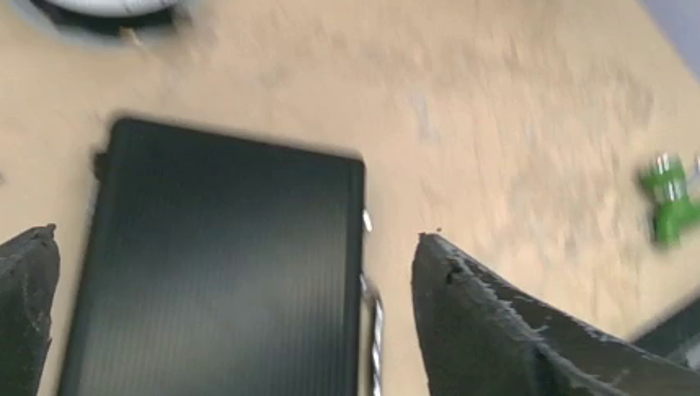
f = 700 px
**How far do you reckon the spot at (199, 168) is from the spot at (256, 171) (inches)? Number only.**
1.8

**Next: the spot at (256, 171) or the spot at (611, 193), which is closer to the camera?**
spot at (256, 171)

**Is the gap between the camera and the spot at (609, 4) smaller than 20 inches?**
no

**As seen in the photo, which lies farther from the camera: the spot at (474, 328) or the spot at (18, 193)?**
spot at (18, 193)

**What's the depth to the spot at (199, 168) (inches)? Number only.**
21.1

